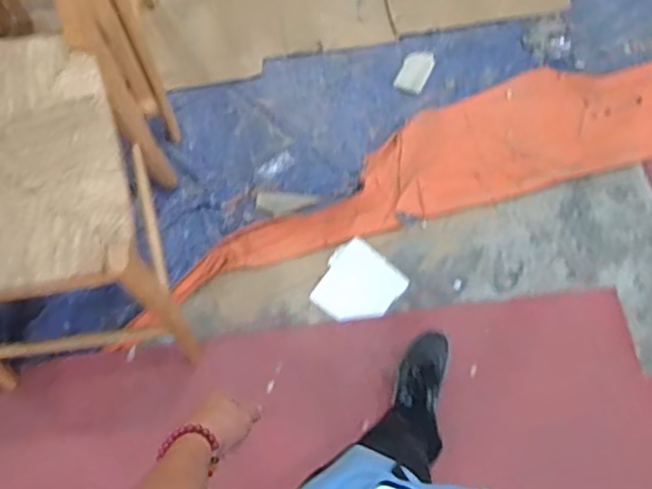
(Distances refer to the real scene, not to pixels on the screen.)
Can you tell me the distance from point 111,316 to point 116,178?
0.637 m

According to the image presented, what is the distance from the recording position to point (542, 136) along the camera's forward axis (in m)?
1.543

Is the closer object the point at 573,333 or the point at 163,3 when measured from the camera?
the point at 573,333

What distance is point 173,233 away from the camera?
1.473 meters

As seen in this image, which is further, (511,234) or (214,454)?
(511,234)

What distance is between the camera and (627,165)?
1.538 m

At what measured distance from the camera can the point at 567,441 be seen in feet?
4.328

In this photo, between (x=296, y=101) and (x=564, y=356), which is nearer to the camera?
(x=564, y=356)

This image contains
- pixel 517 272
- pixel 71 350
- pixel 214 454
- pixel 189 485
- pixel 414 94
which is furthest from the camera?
pixel 414 94

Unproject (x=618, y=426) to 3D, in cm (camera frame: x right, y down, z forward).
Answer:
(62.6, 39.0, 131.6)

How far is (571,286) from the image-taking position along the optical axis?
4.767 feet

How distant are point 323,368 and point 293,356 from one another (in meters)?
0.073

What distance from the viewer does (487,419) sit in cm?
136.1

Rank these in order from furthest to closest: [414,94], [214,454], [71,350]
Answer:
[414,94], [71,350], [214,454]

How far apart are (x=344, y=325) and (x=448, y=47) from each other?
82.7cm

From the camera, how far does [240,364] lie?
1373mm

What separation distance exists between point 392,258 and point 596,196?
529 mm

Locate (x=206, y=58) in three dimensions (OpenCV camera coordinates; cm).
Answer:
(-32.5, -50.8, 162.3)

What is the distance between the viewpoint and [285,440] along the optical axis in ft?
4.269

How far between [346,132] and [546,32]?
637 mm

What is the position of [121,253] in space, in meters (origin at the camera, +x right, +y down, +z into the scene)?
(-0.292, 0.014, 0.846)

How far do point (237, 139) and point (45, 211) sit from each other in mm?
764

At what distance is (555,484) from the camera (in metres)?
1.306
